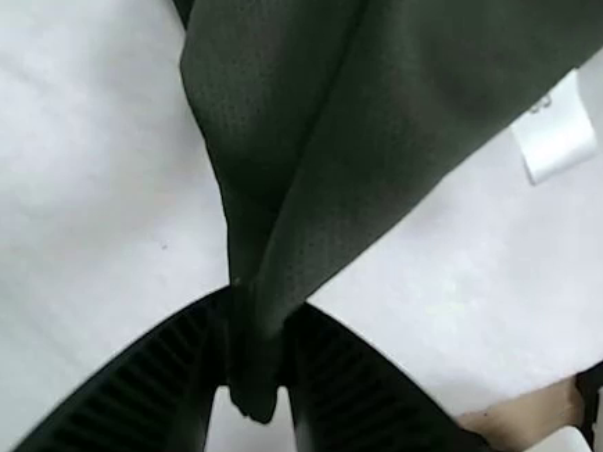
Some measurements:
Which one's further back, the spot at (570, 415) or the spot at (114, 131)?
(1) the spot at (570, 415) (2) the spot at (114, 131)
(1) the spot at (570, 415)
What's the distance from my viewpoint to the spot at (566, 106)?
(1) 157 millimetres (2) 78 millimetres
(1) 157 millimetres
What distance separates the spot at (25, 139) from the camera?
(1) 330 millimetres (2) 158 millimetres
(2) 158 millimetres
